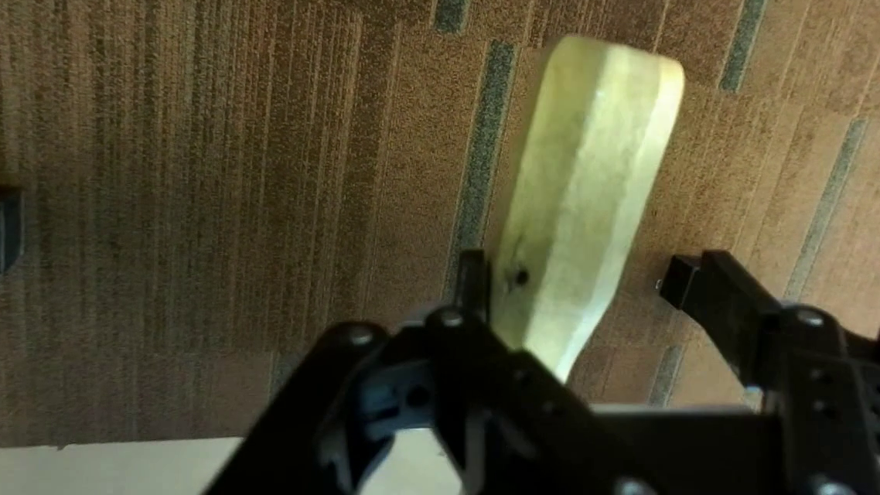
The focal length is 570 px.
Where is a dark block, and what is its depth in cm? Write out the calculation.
Location: (3, 230)
Endpoints: (5, 185), (5, 271)
Size in pixels = 271 - 185 = 86 px
Physical size: about 11.8 cm
Depth = focal length * physical size / size in pixels = 570 * 11.8 / 86 = 78.2 cm
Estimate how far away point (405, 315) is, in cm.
109.1
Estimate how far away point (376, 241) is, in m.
1.012
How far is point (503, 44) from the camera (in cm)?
95.6
